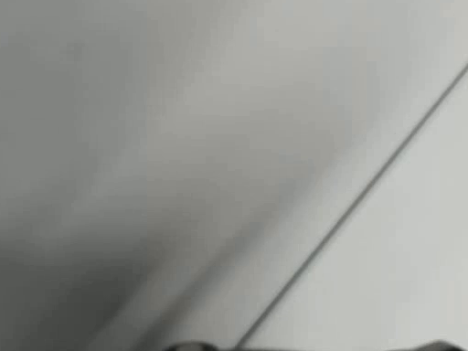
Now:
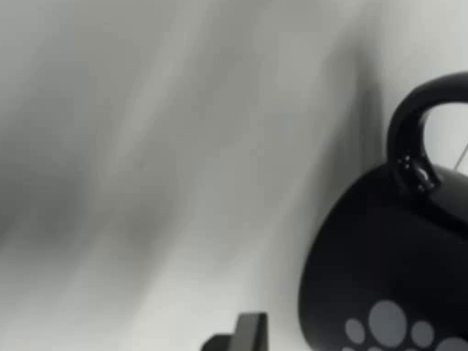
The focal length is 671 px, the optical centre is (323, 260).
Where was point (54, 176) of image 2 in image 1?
out of view
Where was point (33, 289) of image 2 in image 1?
out of view
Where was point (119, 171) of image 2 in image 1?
out of view
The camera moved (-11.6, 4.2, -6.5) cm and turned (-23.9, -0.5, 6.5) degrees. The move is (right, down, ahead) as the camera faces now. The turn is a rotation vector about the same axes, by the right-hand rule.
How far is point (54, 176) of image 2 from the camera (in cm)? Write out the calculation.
Same point in image 1: out of view, so can't triangulate
Depth by eye ~ 14.5 cm
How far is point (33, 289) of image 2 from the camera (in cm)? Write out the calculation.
Same point in image 1: out of view, so can't triangulate
Depth by eye ~ 15.2 cm
